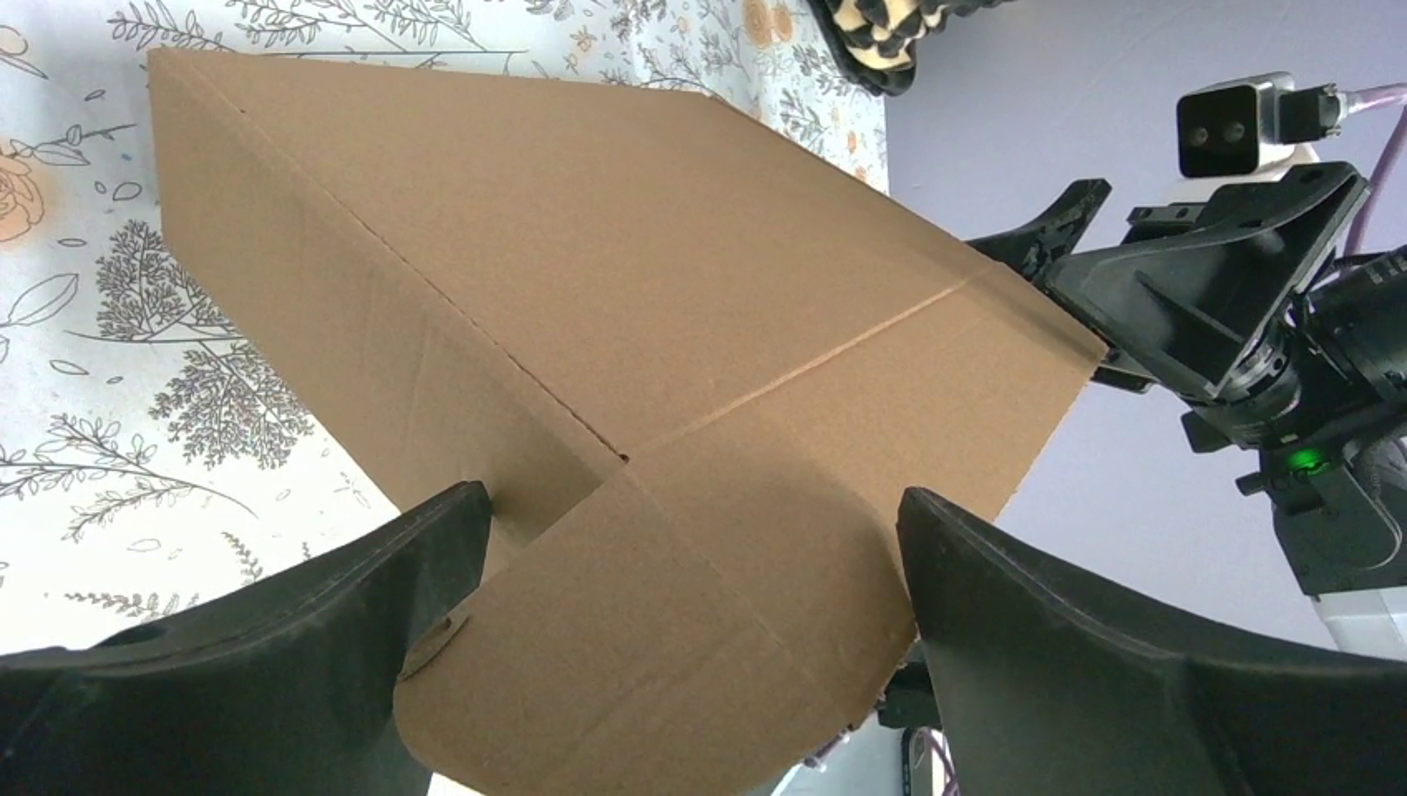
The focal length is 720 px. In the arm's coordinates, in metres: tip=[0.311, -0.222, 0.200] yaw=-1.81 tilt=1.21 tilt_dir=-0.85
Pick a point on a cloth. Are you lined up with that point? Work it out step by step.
Cloth: pixel (183, 485)
Going straight down, the gripper lands at: (696, 494)
Error right in the image ≈ -0.024 m
Error up in the image ≈ -0.008 m
Image right, in the arm's axes = (cos(yaw), sin(yaw)) = (cos(-1.81), sin(-1.81)) = (-0.237, -0.972)
Image up, in the arm's axes = (-sin(yaw), cos(yaw)) = (0.972, -0.237)
Move = error right × image right + error up × image up = -0.024 × (-0.237, -0.972) + (-0.008) × (0.972, -0.237) = (-0.002, 0.025) m
Goal = tip + move = (0.311, -0.222) + (-0.002, 0.025) = (0.309, -0.197) m
Length of the move = √((-0.002)² + 0.025²) = 0.025 m
Lined up (within 0.02 m)? 0.025 ≥ 0.02, so no
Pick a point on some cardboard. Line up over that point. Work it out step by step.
Cardboard: pixel (593, 307)
Going straight down, the gripper lands at: (696, 494)
Error right in the image ≈ 0.002 m
Error up in the image ≈ 0.042 m
Image right, in the arm's axes = (cos(yaw), sin(yaw)) = (cos(-1.81), sin(-1.81)) = (-0.237, -0.972)
Image up, in the arm's axes = (-sin(yaw), cos(yaw)) = (0.972, -0.237)
Move = error right × image right + error up × image up = 0.002 × (-0.237, -0.972) + 0.042 × (0.972, -0.237) = (0.040, -0.012) m
Goal = tip + move = (0.311, -0.222) + (0.040, -0.012) = (0.351, -0.234) m
Length of the move = √(0.040² + (-0.012)²) = 0.042 m
Lined up to begin with (within 0.02 m)? 0.042 ≥ 0.02, so no
